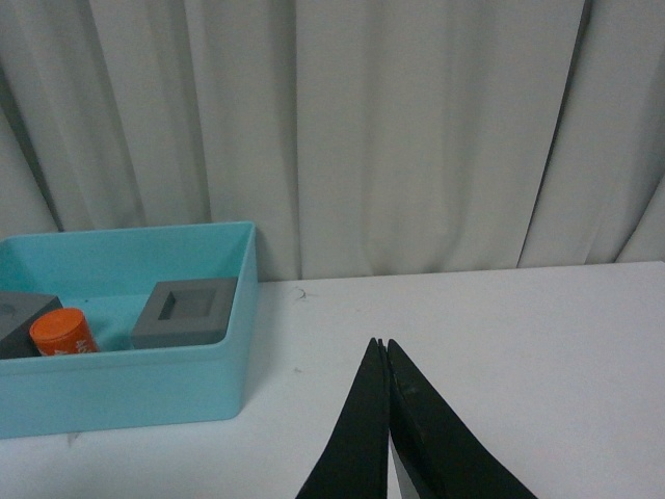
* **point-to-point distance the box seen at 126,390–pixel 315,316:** 23.6 cm
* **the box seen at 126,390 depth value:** 35.7 cm
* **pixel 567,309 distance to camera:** 52.9 cm
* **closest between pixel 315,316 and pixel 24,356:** Pixel 24,356
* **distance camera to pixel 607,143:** 49.4 cm
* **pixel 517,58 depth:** 43.8 cm
